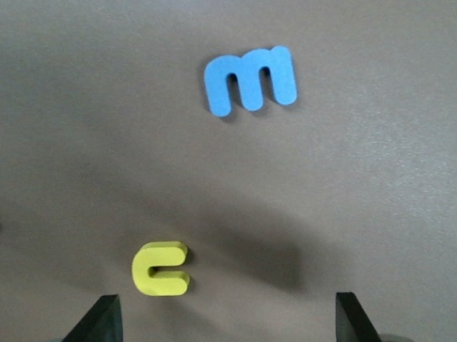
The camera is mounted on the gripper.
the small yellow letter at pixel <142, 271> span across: 2.1 centimetres
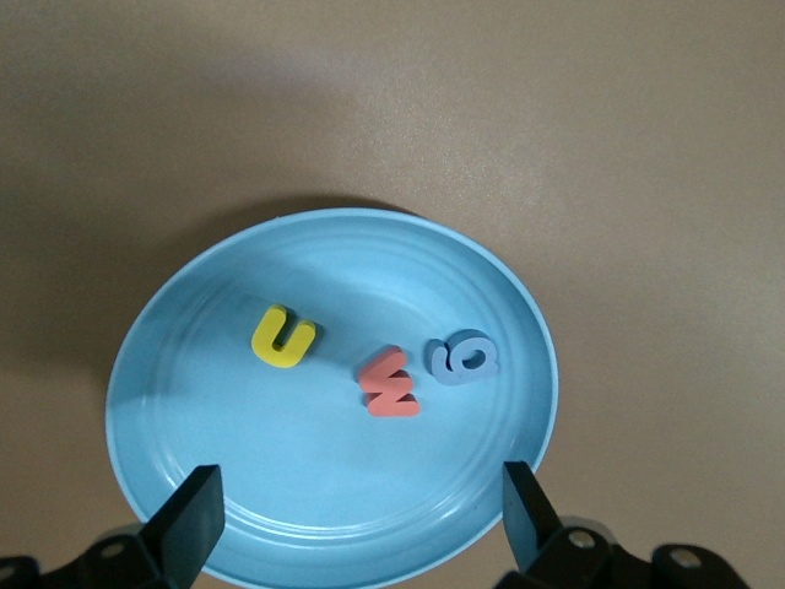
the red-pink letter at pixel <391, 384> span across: 2.3 centimetres
